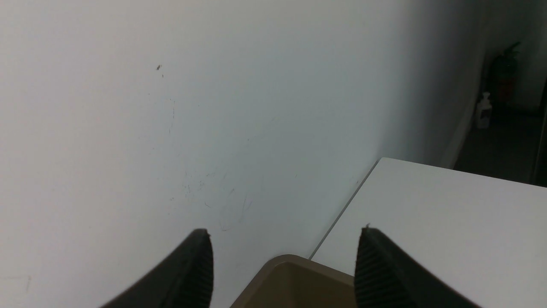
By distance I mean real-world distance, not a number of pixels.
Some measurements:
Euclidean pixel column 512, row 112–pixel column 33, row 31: 278.4cm.
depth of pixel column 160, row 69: 32.8cm.
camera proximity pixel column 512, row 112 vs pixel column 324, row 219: Pixel column 324, row 219.
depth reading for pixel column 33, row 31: 24.1cm.
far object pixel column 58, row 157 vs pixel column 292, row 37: Pixel column 292, row 37.
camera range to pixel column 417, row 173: 81.0cm.
